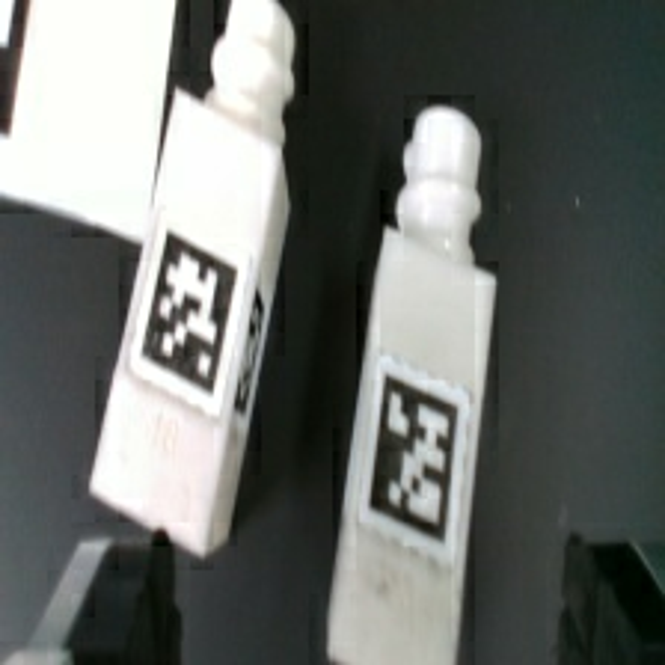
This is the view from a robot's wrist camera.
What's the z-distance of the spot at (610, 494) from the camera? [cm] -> 14.9cm
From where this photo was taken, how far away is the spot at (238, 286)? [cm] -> 12.3cm
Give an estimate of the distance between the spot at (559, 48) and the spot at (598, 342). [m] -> 0.058m
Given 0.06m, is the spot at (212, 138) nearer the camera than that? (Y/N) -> N
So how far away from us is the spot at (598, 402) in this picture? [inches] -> 6.0in
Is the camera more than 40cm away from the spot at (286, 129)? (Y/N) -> N
